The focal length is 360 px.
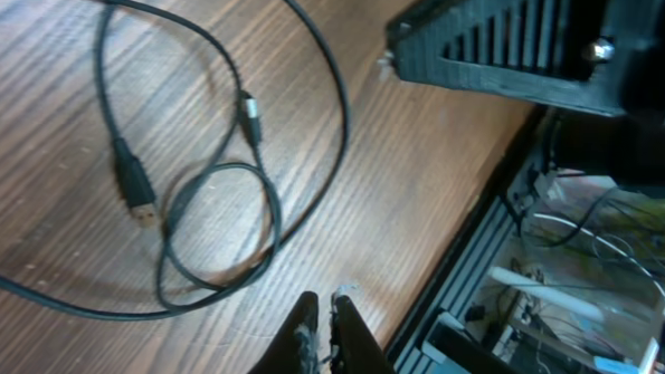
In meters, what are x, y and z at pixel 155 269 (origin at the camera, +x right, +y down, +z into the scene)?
(-0.106, 0.050, 0.217)

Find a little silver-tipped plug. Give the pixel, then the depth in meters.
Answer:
(250, 113), 0.227 meters

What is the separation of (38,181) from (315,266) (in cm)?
18.3

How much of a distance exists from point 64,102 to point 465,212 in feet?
1.14

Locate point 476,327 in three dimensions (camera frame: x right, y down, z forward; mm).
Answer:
(832, 814, 2101)

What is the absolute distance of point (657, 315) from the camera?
1075 millimetres

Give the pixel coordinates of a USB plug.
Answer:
[136,190]

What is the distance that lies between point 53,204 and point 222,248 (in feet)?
0.31

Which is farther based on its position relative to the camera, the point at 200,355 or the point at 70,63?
the point at 200,355

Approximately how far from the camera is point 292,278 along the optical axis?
275 mm

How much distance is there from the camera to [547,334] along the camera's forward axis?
7.590 feet

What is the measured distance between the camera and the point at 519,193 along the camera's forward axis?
1.273 feet

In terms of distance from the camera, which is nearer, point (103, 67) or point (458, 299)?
point (103, 67)

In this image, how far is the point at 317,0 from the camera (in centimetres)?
23.8

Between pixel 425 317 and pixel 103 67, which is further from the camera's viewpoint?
pixel 425 317

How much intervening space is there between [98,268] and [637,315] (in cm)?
152.8

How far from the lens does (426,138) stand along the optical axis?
1.066ft

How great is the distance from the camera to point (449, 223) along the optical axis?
37.0cm

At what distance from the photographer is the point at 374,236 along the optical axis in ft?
1.03
